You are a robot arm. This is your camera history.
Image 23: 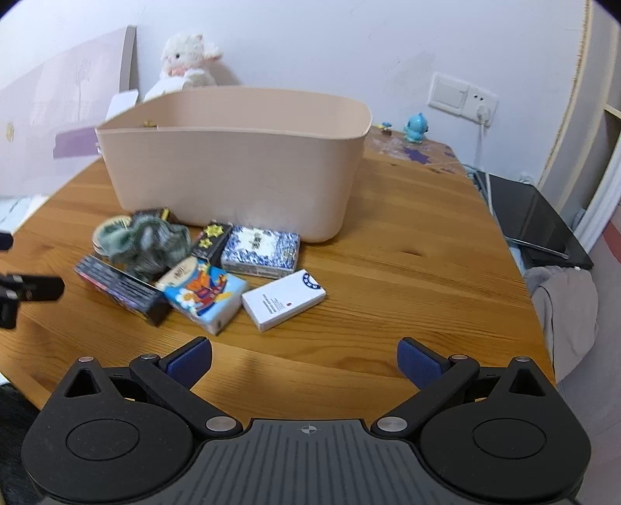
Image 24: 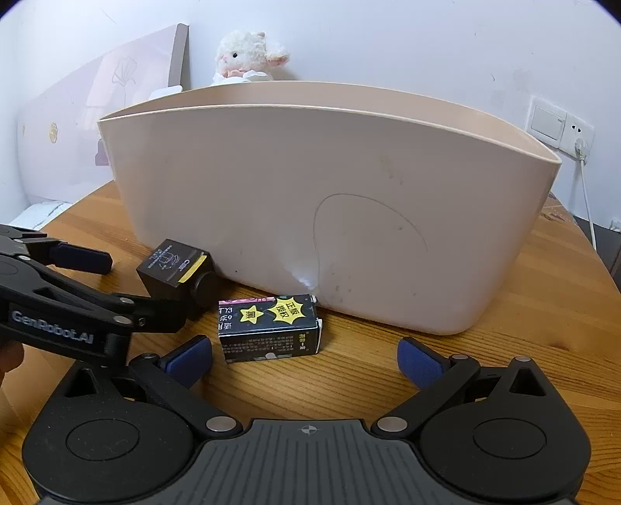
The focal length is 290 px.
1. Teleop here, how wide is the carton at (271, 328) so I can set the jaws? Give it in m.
Roughly 0.033 metres.
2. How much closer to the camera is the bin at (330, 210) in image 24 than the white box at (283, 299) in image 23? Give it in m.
0.107 metres.
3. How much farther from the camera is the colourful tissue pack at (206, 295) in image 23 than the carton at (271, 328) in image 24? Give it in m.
0.070 metres.
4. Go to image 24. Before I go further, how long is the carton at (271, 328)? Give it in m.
Roughly 0.052 metres.
